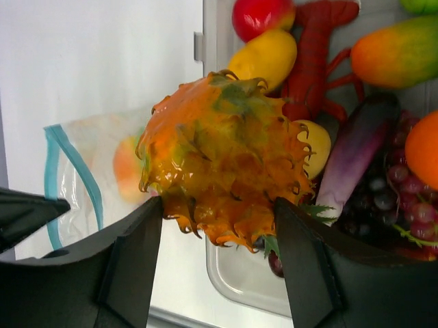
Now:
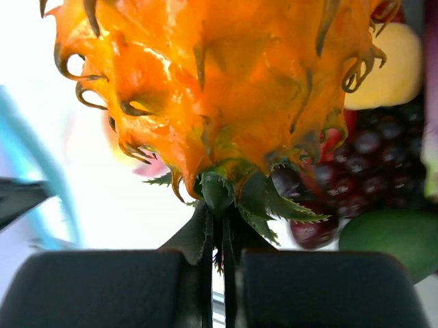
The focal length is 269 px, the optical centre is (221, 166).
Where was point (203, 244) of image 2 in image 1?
on the gripper
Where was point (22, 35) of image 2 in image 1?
[40, 81]
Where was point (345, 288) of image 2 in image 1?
on the gripper
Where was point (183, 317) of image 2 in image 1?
on the gripper
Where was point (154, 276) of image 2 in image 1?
on the gripper
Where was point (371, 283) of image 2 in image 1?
on the gripper
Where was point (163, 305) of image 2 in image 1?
on the gripper
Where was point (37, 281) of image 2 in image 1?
on the gripper
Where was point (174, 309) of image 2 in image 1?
on the gripper
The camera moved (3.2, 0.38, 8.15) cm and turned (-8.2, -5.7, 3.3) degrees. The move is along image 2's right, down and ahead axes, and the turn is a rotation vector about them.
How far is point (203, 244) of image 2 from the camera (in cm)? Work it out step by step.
In image 1: it moves with the camera, so can't triangulate
Estimated depth ≈ 8.1 cm
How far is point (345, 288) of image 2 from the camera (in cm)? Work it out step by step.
In image 1: it moves with the camera, so can't triangulate
Estimated depth ≈ 3.0 cm
